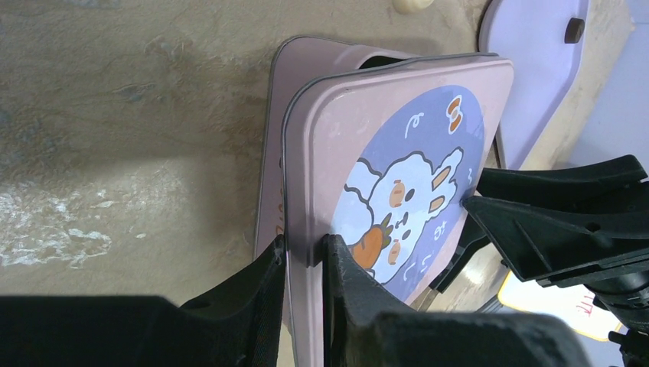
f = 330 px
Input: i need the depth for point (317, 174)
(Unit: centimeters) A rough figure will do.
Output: 13
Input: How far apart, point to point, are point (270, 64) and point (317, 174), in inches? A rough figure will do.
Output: 3
